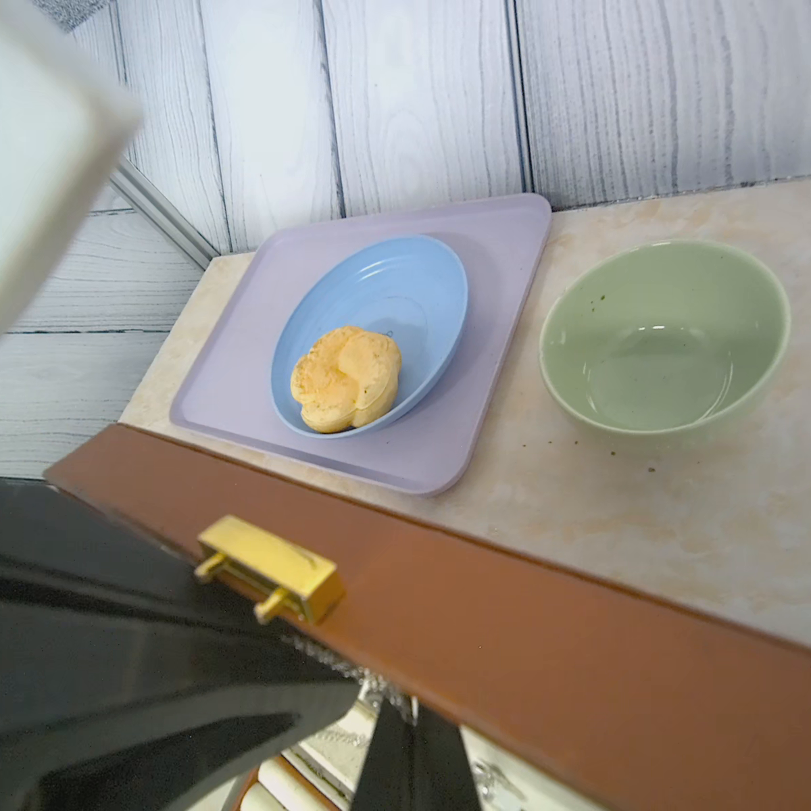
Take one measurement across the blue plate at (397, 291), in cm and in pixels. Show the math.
True span ≈ 19.4 cm
Opposite edges: (286, 424), (455, 254)
Span in the image = √((455 - 286)² + (424 - 254)²) = 240 px
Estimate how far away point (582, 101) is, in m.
0.326
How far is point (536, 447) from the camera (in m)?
0.294
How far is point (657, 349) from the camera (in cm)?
27.4
